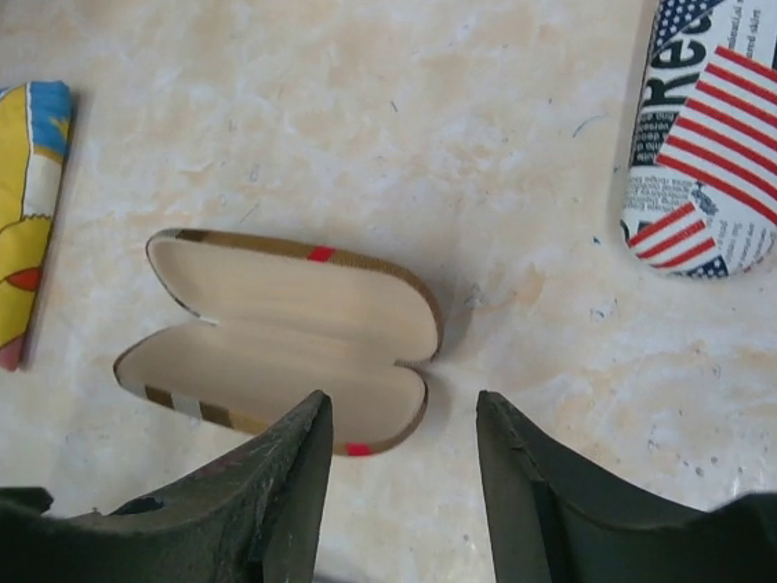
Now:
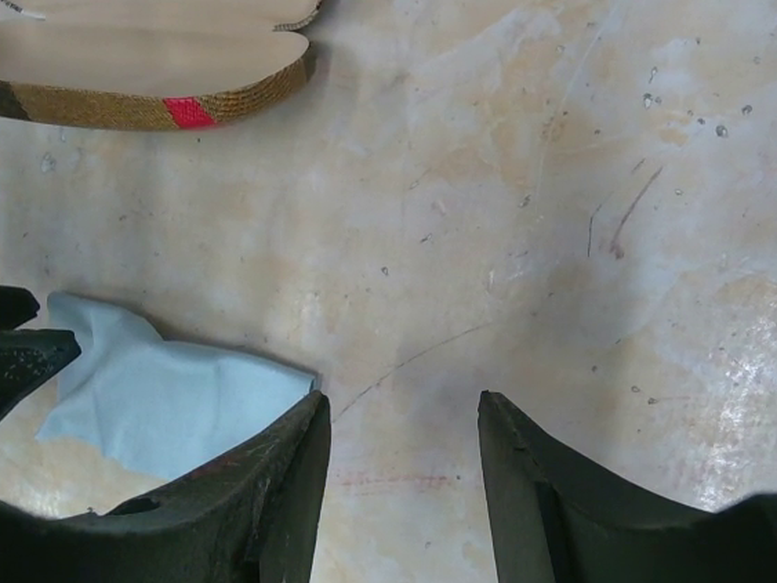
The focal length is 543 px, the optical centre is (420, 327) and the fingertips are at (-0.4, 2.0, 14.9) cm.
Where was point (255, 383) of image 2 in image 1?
out of view
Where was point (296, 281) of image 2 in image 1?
[395, 538]
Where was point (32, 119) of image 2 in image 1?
[234, 428]
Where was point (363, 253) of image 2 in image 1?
[450, 523]
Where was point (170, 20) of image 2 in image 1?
[316, 342]
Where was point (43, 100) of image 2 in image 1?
[251, 424]
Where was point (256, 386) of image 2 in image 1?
out of view
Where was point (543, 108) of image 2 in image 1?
[581, 440]
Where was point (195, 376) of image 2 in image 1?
out of view
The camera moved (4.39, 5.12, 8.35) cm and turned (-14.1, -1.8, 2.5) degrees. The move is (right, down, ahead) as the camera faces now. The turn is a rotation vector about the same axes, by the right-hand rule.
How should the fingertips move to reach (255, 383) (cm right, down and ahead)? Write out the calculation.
Match in image 1: out of view, so can't triangulate
Depth ≈ 19.4 cm
Right of the camera = (x - centre x) · depth / focal length = (255 - 420) · 19.4 / 543 = -5.9 cm
Down from the camera = (y - centre y) · depth / focal length = (383 - 327) · 19.4 / 543 = 2.0 cm
From the fingertips = (right, down, depth) - fingertips = (-5.9, 2.0, 19.4) - (-0.4, 2.0, 14.9) = (-5.5, 0.0, 4.5) cm
Would closing now pinch that exact spot? no
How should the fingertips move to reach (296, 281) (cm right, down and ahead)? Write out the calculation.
Match in image 1: (395, 538)
Lens distortion: small
With the camera's turn undone = (395, 538) rotated by (14.1, 1.8, -2.5) degrees = (419, 395)
Parallax in x = 419 - 296 = 123 px
Pixels from centre = 419 - 420 = -1 px
Depth = (focal length · move right - pixels from centre · move ahead) / parallax = (543 · 4.39 - (-1) · 8.35) / 123 = (2383.77 - (-8.35)) / 123 = 2392.12 / 123 = 19.4 cm
Right of the camera = (x - centre x) · depth / focal length = (296 - 420) · 19.4 / 543 = -4.4 cm
Down from the camera = (y - centre y) · depth / focal length = (281 - 327) · 19.4 / 543 = -1.6 cm
From the fingertips = (right, down, depth) - fingertips = (-4.4, -1.6, 19.4) - (-0.4, 2.0, 14.9) = (-4.0, -3.6, 4.5) cm
Would closing now pinch that exact spot? no
